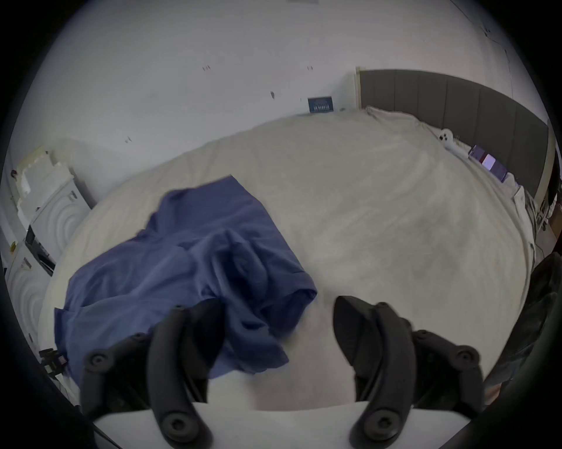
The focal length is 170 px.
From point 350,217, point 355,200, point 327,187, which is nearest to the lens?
point 350,217

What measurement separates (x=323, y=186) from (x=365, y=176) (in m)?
0.089

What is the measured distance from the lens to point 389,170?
27.8 cm

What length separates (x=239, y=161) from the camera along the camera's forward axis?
1.403 feet

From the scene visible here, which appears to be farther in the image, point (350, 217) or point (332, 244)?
point (350, 217)

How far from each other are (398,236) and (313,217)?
11.7 cm

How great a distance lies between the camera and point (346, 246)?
0.593ft

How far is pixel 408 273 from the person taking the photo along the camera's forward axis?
0.139 metres

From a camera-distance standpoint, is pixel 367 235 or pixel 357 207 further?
pixel 357 207

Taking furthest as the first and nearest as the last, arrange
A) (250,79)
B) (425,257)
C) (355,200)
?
(250,79), (355,200), (425,257)

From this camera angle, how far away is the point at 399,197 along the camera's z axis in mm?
222

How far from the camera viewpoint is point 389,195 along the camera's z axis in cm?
22.9

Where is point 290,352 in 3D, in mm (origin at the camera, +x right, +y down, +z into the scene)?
(8, 107, 112)

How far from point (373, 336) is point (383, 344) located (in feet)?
0.038

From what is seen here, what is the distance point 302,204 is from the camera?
0.245m

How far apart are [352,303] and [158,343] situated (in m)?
0.122

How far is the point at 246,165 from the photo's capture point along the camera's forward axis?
15.43 inches

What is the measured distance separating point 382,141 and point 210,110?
0.921 metres

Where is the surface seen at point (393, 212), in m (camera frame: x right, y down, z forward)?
(0.161, -0.018, 0.204)

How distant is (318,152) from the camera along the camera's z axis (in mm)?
376

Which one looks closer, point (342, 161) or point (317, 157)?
point (342, 161)

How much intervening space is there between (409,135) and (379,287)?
1.833 ft

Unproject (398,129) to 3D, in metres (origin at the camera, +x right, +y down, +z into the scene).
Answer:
(0.430, -0.350, 0.445)
